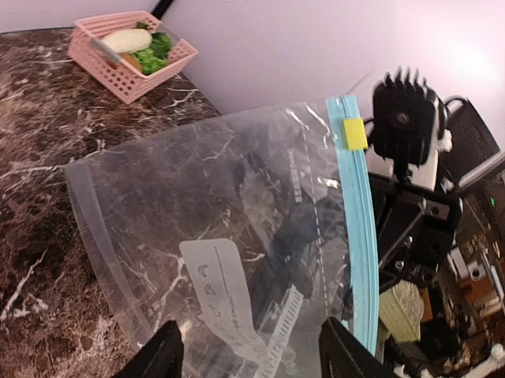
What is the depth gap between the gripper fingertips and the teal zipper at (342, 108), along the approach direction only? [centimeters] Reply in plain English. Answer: The axial distance from the jaws to the teal zipper at (342, 108) is 5.0 centimeters.
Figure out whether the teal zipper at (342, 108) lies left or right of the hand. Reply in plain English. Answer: The teal zipper at (342, 108) is positioned to the gripper's right.
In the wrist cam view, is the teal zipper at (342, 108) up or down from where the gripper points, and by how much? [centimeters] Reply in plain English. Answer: For the arm to point straight at the teal zipper at (342, 108), its up/down shift in the gripper's own frame is 7.5 centimeters up.
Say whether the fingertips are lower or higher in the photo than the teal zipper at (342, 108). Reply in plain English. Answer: In the photo, the fingertips appear lower than the teal zipper at (342, 108).
